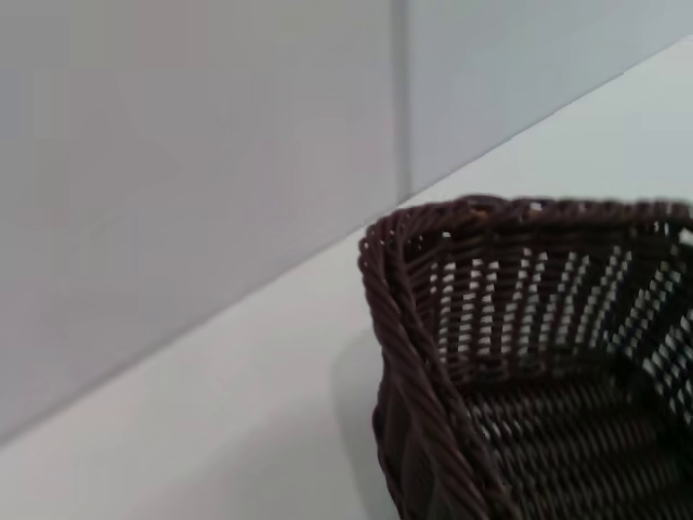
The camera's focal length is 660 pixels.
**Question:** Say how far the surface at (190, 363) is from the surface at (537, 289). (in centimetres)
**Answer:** about 21.2cm

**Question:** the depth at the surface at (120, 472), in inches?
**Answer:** about 14.2in

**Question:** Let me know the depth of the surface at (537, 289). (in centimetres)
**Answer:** about 37.2cm

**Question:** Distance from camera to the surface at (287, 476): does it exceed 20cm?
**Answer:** yes

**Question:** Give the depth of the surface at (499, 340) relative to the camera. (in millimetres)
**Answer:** about 383mm

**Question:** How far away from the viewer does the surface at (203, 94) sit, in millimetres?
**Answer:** about 332mm

